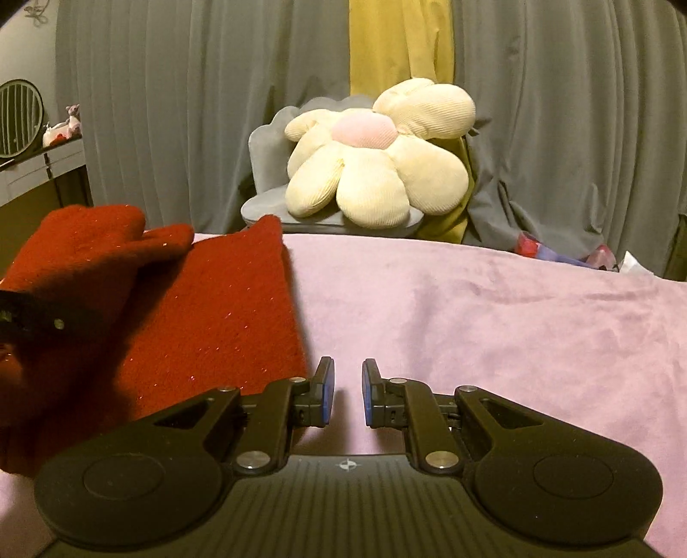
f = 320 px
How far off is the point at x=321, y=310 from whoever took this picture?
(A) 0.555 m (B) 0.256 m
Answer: (B) 0.256 m
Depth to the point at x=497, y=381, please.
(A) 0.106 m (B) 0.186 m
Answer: (B) 0.186 m
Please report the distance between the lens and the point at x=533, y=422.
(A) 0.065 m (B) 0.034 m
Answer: (A) 0.065 m
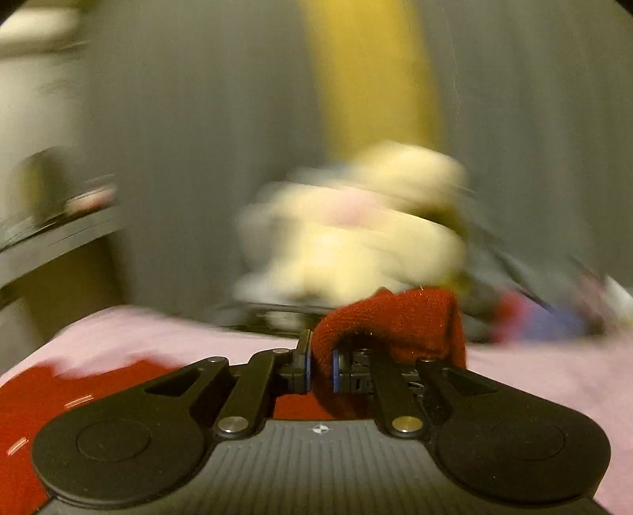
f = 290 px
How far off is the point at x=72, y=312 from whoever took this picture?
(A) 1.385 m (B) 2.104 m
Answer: (A) 1.385 m
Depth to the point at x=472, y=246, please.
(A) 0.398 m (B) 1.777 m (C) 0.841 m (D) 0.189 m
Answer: (C) 0.841 m
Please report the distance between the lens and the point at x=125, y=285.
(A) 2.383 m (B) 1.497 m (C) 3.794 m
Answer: (B) 1.497 m
